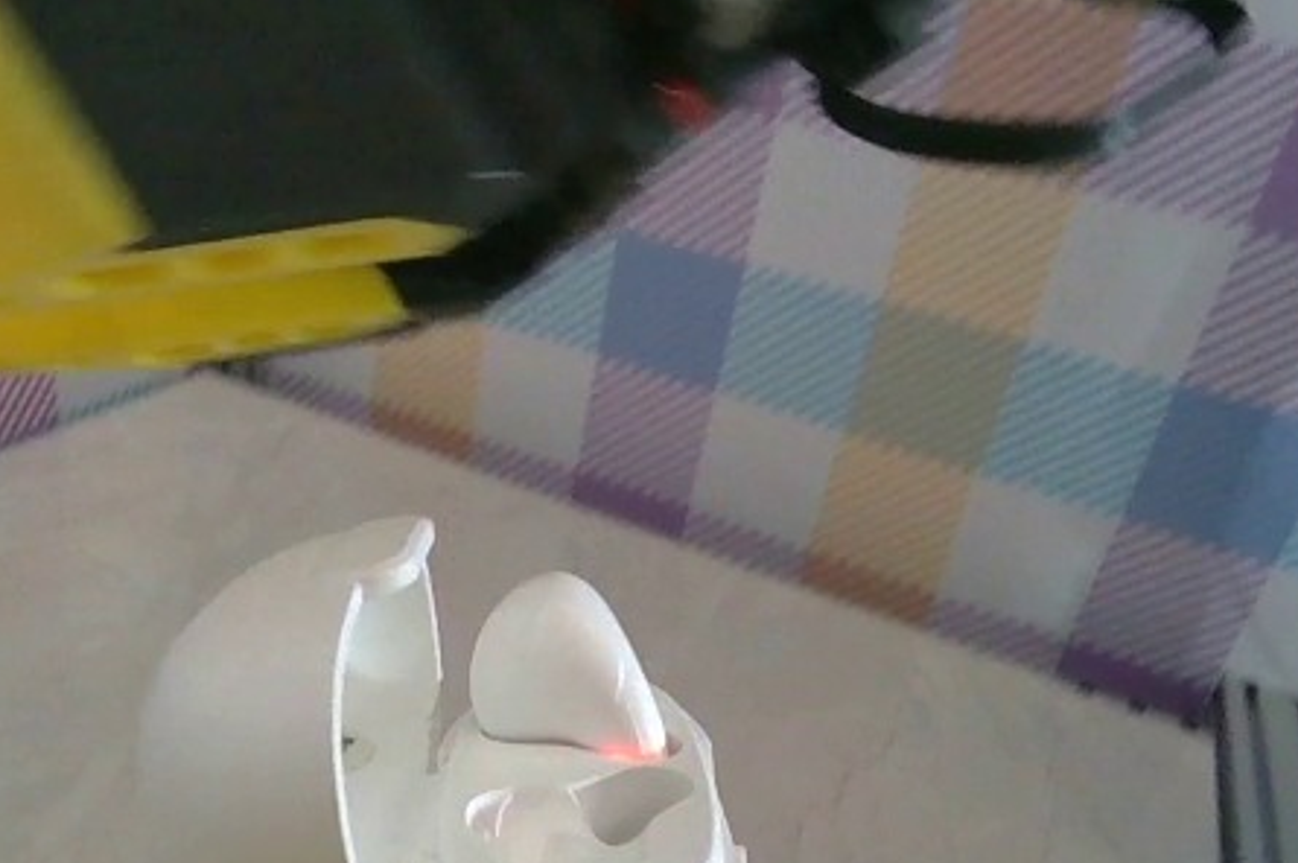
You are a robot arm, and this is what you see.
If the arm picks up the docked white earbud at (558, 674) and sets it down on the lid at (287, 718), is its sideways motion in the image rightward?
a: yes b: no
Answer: b
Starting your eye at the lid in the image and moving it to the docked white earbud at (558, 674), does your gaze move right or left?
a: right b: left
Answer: a
